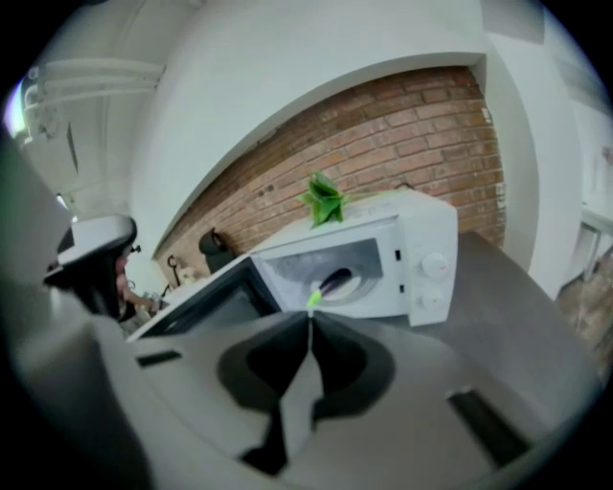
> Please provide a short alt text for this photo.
A wide-angle view past a gripper shows an open white microwave with a dark, green-tipped item inside and green leaves on top, before a brick wall.
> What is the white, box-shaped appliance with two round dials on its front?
It is a microwave oven.
> Say whether the pale round plate @ <345, 289> is located less than 60 centimetres from the camera that shot this. Reply YES or NO.
YES
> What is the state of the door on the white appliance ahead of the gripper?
The door is open.
> Range to the point at <332, 113>? Round it. Say it as you would aloud.
forty-seven centimetres
> the point at <305, 273> further than 100 centimetres from cam
Reply YES or NO.
NO
> camera to the white microwave @ <421, 244> distance pls
Round it. Say it as you would aloud.
eighteen centimetres
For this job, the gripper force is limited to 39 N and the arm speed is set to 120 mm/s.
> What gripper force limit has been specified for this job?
39 N
